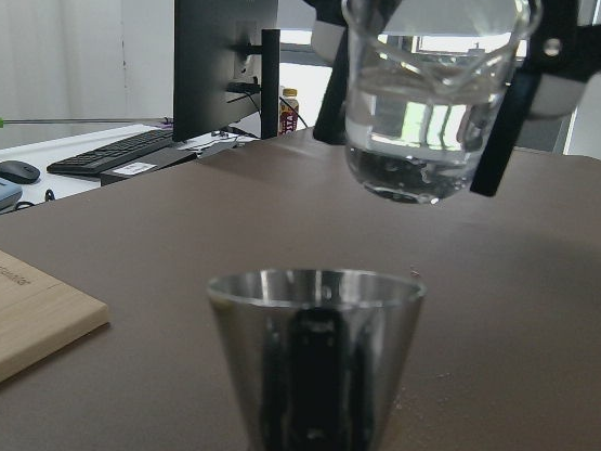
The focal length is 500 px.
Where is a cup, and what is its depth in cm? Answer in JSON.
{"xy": [440, 22], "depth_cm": 12.7}
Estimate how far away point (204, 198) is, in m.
0.740
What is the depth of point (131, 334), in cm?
42.2
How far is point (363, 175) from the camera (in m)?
0.159
